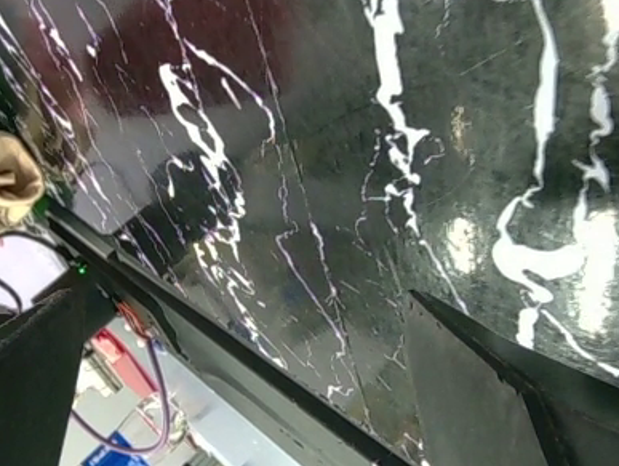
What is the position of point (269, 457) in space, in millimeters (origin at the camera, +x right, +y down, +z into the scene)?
(-38, 207, 583)

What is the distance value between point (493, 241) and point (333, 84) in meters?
0.054

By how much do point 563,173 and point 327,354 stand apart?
0.182 m

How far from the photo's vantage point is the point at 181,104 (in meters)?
0.223

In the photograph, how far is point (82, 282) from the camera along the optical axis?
54.0 cm

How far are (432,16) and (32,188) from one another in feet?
1.506

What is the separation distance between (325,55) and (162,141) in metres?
0.128

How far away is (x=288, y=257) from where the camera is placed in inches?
9.71

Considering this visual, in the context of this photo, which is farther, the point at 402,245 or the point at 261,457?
the point at 261,457

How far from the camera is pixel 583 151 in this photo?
0.389 ft

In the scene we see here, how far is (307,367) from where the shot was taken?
12.82 inches

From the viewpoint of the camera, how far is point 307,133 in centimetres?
17.9

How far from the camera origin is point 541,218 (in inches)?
5.41

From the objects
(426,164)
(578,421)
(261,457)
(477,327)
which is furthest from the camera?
(261,457)

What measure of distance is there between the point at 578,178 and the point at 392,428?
0.199 m

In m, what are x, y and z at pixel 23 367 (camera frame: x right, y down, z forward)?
(-0.050, 0.024, 0.106)

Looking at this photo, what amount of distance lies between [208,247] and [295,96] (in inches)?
6.10

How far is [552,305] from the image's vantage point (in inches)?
6.07

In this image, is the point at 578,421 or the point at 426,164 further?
the point at 426,164

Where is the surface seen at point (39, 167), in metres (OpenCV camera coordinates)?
(-0.214, -0.052, 0.476)

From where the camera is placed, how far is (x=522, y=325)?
168 mm

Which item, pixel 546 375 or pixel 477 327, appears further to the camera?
pixel 477 327

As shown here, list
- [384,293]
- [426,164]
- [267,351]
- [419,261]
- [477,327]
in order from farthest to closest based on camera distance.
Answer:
[267,351] > [384,293] > [419,261] > [426,164] > [477,327]
